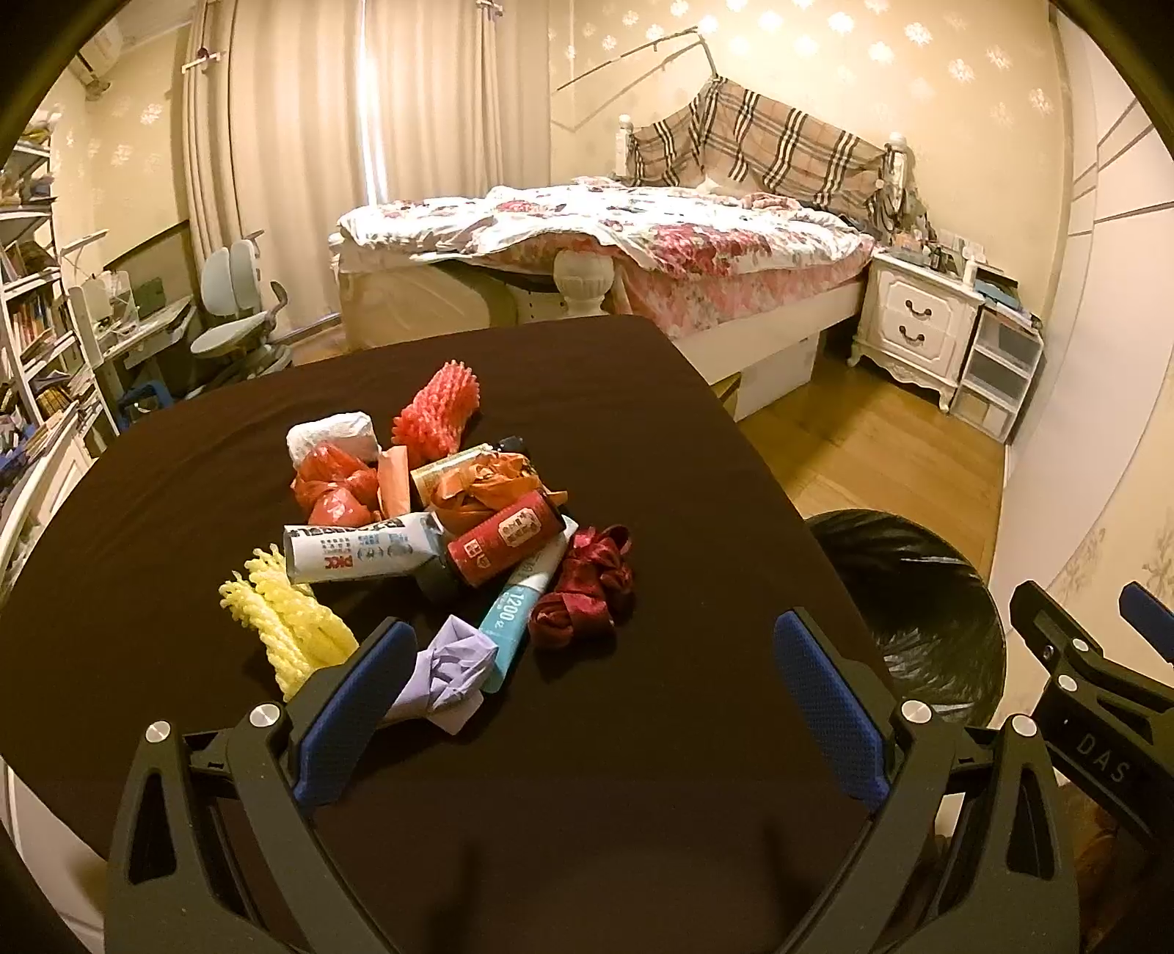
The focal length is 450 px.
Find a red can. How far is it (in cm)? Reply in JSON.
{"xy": [515, 531], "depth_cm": 18.4}
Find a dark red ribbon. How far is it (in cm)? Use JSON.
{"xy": [593, 594], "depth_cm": 17.2}
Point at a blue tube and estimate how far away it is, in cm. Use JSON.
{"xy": [503, 624], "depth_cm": 17.1}
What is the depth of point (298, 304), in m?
2.10
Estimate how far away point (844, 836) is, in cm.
10.3
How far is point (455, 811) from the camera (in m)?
0.12
